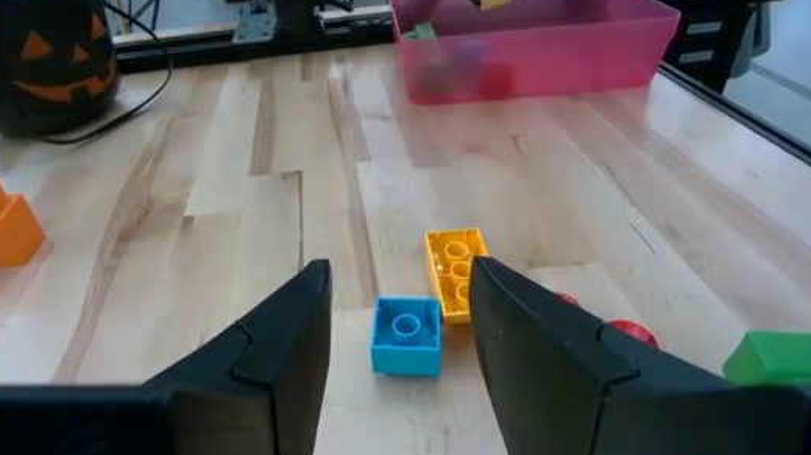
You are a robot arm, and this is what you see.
Tool tip moves 30 cm along its heading. Still short of the orange brick at pixel <456, 267> afterwards? True or false? False
How far is the blue brick at pixel <404, 337> from the end effector fingertips? Reply in plain English. Something like 13.4 cm.
Sighting down the gripper, is the orange brick at pixel <456, 267> within 5 cm of that line? True or false? False
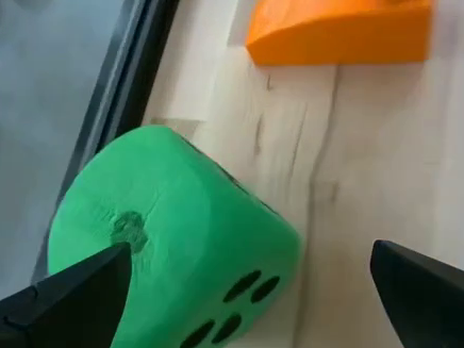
Tool tip moves 4 cm along its heading. Still short of the orange brick afterwards? True or false? True
How far is the green die from the end effector fingertips? Reply in plain English. Something like 2.6 cm.
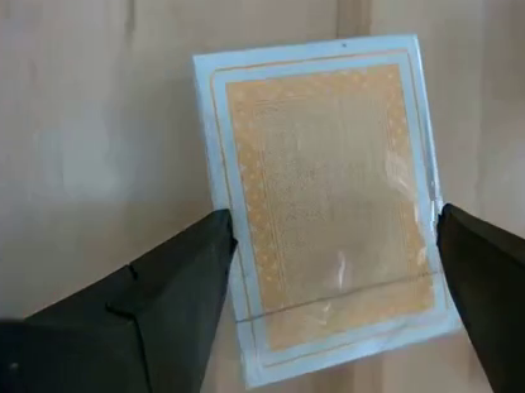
How far is the wrapped card pack at pixel <325, 191> from the end effector fingertips? Reply in plain English. Something like 1.4 cm.
